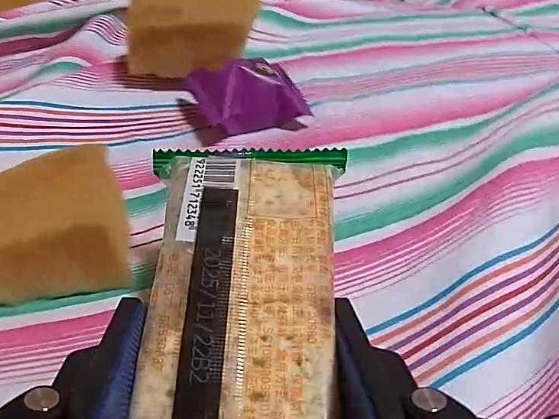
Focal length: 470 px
Question: quick one: in the image, would the purple snack packet go down or up to get to the brown sponge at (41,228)?
(A) up
(B) down
Answer: (B)

Question: In terms of the image's left and right, which way does the purple snack packet go to reach the brown sponge?
(A) left
(B) right
Answer: (A)

Question: i need to know: does the brown sponge go farther from the camera or closer to the camera when it's moved to the purple snack packet?
(A) farther
(B) closer
Answer: (A)

